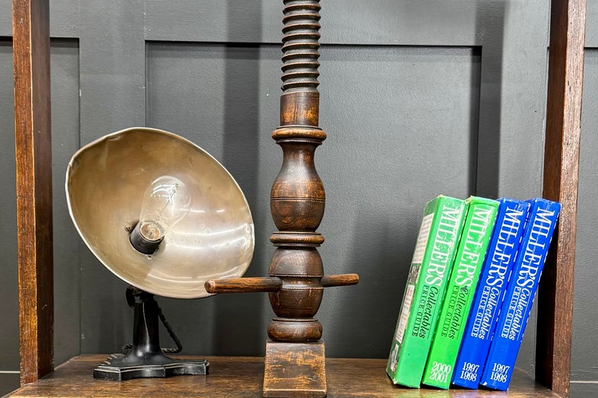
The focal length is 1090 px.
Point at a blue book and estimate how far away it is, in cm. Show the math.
Position in the image: (519, 295)
Edge pixels: (493, 388), (547, 199)
Apparent size = √((547 - 493)² + (388 - 199)²) = 197 px
True size ≈ 23.3 cm
Distance = focal length × true size / apparent size = 1090 × 23.3 / 197 = 128.9 cm
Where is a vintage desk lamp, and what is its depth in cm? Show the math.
Position in the image: (158, 234)
Edge pixels: (146, 128), (170, 375)
Apparent size = √((170 - 146)² + (375 - 128)²) = 248 px
True size ≈ 31.4 cm
Distance = focal length × true size / apparent size = 1090 × 31.4 / 248 = 138.0 cm
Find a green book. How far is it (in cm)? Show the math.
Position in the image: (460, 291)
Edge pixels: (434, 386), (485, 199)
Apparent size = √((485 - 434)² + (386 - 199)²) = 194 px
True size ≈ 22.9 cm
Distance = focal length × true size / apparent size = 1090 × 22.9 / 194 = 128.7 cm
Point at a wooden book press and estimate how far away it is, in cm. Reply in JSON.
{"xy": [292, 393], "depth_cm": 121.4}
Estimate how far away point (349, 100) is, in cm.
156.9
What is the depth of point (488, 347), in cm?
130.3
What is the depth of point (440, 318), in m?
1.290
